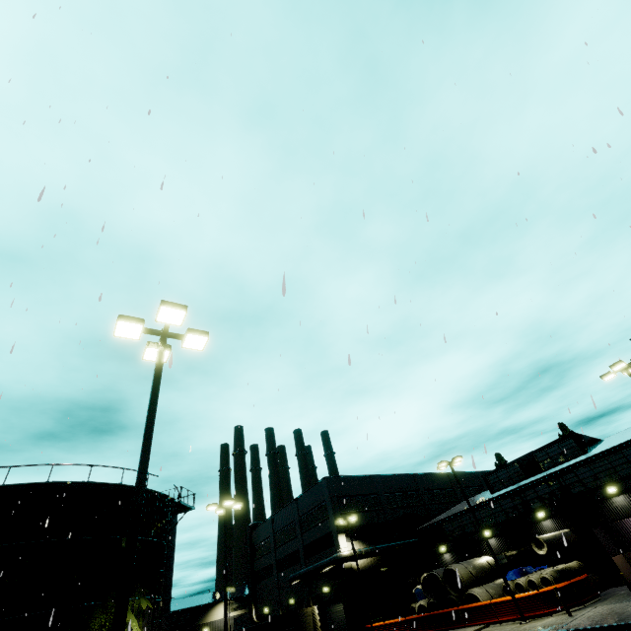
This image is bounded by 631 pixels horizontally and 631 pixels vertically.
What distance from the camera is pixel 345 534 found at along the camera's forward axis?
36.1 m

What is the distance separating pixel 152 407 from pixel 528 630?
25.3 meters

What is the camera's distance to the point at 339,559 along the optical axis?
1302 inches

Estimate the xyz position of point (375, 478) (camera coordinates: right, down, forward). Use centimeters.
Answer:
(818, 2237, 4325)

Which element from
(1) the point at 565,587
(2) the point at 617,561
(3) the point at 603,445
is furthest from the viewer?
(3) the point at 603,445

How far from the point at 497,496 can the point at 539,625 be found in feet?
45.3

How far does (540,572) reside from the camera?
24.2 meters

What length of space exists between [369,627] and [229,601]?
151 ft

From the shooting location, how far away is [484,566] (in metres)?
27.8

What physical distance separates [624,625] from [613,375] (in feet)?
40.1

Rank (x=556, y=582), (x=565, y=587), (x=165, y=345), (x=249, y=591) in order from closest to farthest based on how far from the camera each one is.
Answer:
(x=165, y=345) → (x=565, y=587) → (x=556, y=582) → (x=249, y=591)

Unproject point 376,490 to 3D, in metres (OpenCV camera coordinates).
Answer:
(8.13, 23.45, 42.28)

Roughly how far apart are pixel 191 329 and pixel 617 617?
23258mm

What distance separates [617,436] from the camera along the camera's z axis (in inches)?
1206

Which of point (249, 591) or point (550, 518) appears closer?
point (550, 518)

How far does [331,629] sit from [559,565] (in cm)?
2384

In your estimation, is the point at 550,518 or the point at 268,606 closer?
the point at 550,518

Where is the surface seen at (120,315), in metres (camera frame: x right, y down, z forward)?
(-5.22, 0.01, 8.46)

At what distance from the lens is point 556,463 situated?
30.6 m

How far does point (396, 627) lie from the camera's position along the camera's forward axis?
27.8 m

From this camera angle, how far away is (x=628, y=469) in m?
24.3

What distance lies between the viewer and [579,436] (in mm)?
30078

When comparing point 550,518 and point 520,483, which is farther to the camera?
point 520,483
